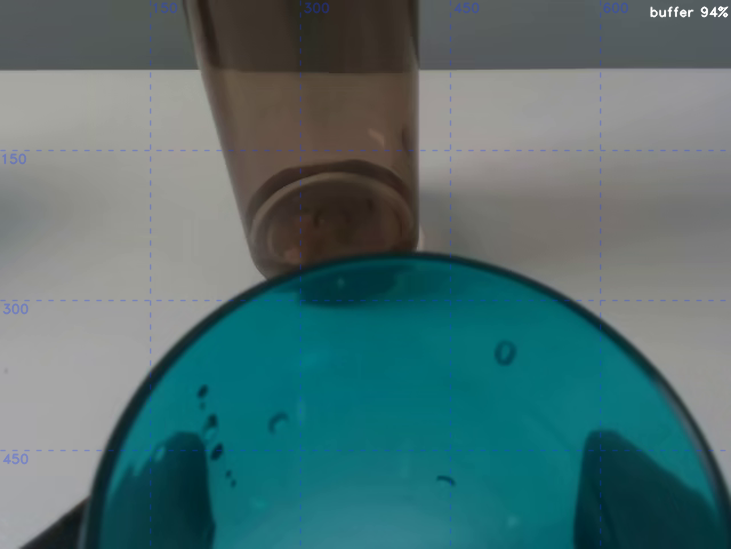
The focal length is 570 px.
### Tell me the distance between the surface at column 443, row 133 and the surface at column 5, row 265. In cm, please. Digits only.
17.3

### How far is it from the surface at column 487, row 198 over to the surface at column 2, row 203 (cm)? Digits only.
18.4

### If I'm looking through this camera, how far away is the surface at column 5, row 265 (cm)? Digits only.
19.6

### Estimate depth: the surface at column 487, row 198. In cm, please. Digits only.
21.3

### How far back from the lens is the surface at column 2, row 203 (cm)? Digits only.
22.1

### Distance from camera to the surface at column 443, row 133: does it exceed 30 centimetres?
no

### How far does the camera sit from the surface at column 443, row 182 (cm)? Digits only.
22.1

